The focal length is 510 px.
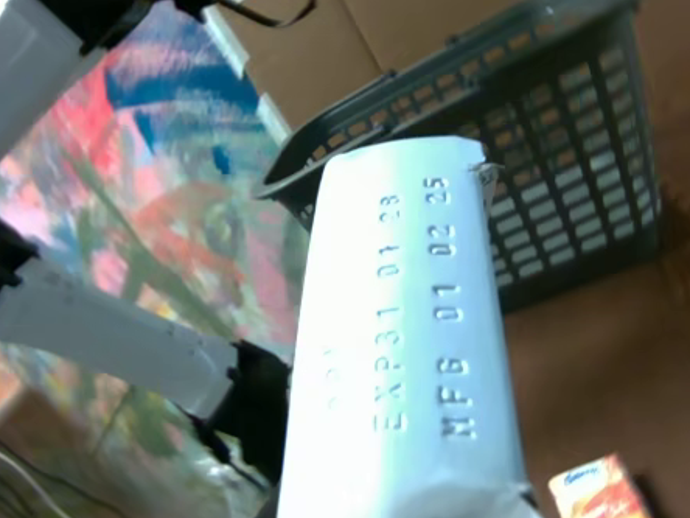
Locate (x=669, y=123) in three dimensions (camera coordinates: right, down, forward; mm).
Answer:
(507, -212, 752)

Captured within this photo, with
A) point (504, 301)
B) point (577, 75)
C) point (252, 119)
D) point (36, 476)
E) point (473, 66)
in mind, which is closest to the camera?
point (577, 75)

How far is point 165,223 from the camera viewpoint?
3.754 ft

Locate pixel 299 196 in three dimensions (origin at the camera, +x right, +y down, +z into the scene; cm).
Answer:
(-4.7, -6.5, 53.0)

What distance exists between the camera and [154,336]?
1.484 feet

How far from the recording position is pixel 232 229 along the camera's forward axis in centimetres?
111.9

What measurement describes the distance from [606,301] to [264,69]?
2.194 ft

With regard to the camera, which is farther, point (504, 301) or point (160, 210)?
point (160, 210)

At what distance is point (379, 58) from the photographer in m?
0.84

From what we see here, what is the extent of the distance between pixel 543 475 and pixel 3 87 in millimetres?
498

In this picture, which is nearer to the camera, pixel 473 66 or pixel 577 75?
pixel 577 75

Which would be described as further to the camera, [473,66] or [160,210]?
[160,210]

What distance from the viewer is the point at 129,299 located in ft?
4.20

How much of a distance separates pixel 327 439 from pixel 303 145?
0.62 meters

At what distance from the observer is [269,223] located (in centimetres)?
109.6

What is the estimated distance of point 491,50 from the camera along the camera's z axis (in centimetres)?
65.5

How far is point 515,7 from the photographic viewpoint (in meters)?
0.63

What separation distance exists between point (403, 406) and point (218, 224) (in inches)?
43.15

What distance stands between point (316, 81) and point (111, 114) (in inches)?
17.37

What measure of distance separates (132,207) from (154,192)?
2.84 inches

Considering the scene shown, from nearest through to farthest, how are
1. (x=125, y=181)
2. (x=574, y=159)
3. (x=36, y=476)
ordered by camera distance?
1. (x=574, y=159)
2. (x=125, y=181)
3. (x=36, y=476)

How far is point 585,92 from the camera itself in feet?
1.45

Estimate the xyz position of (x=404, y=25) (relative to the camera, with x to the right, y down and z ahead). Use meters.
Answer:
(0.097, -0.375, 0.800)
